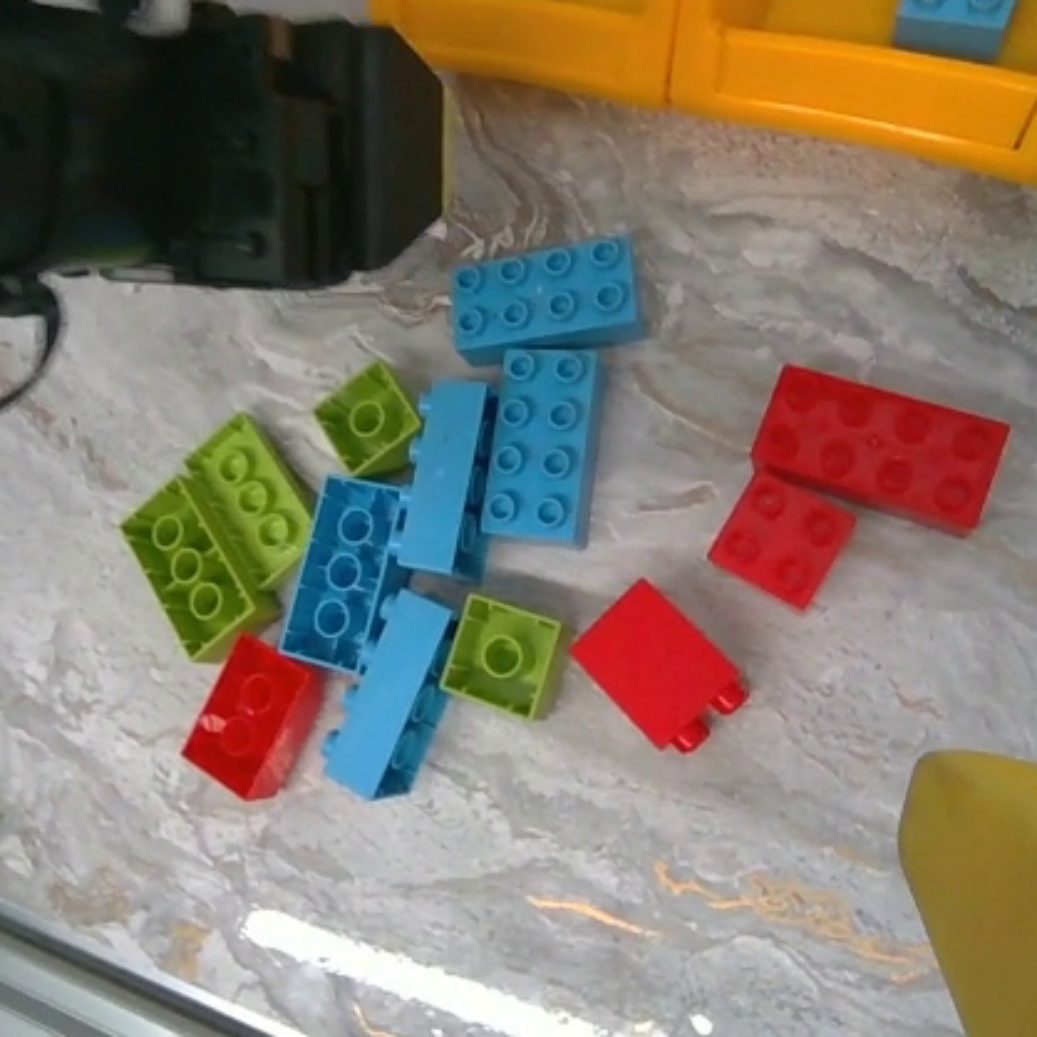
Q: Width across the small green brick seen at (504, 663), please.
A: It's about 34 mm across.
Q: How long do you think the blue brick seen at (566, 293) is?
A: It's about 63 mm long.
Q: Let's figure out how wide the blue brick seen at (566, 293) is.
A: My estimate is 34 mm.
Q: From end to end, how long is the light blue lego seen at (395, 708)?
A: That's around 62 mm.
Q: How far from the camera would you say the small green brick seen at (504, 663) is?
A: Roughly 308 mm from the viewpoint.
